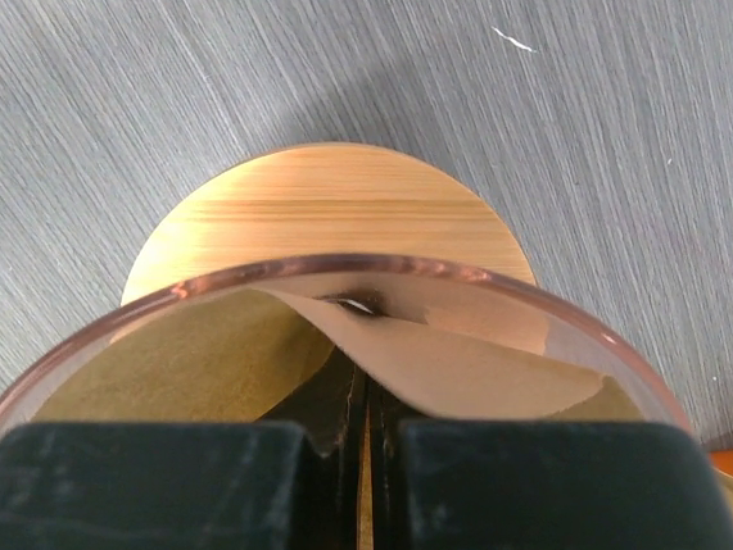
real distance the surface at column 601, row 63 to the surface at column 512, row 207: 8 centimetres
front-most of the surface at column 320, row 96, the surface at column 365, row 217: The surface at column 365, row 217
the surface at column 512, row 207 camera distance: 28 centimetres
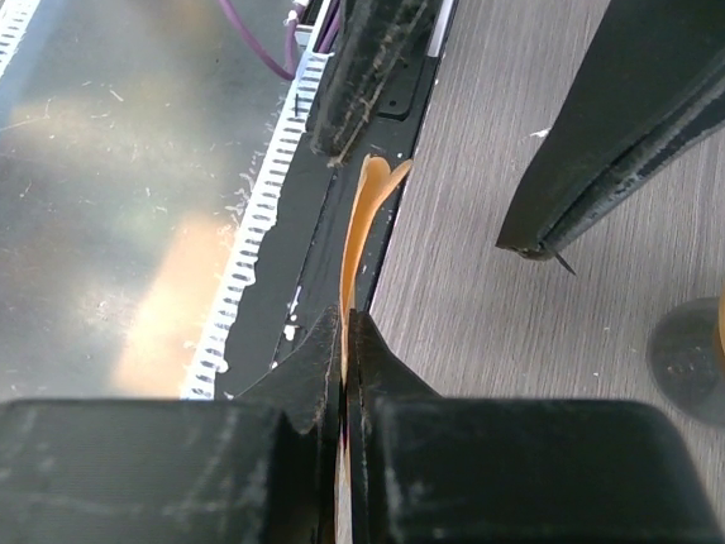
real distance the surface at column 618, row 124 to the surface at column 394, row 313: 29 centimetres
front-most of the surface at column 151, row 187, the surface at column 525, row 519: The surface at column 525, row 519
the surface at column 394, row 313 camera distance: 39 centimetres
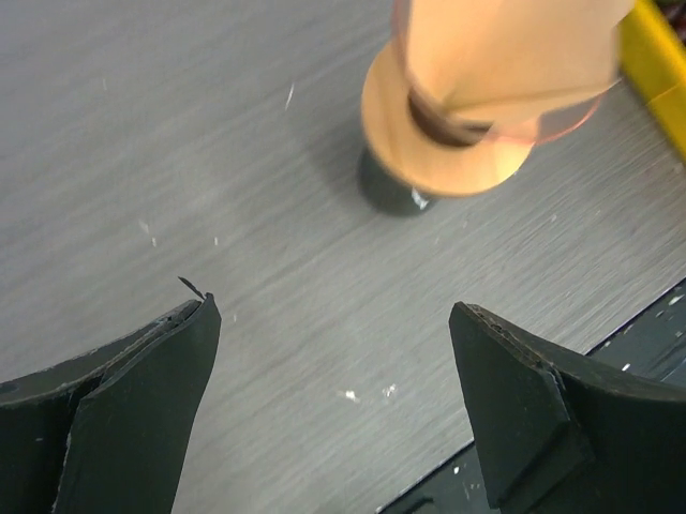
real distance the surface at column 412, row 261 to the surface at column 51, row 166: 35 centimetres
front-most of the surface at column 189, row 318, the surface at column 226, row 135: The surface at column 189, row 318
the surface at column 73, row 32 camera distance: 40 centimetres
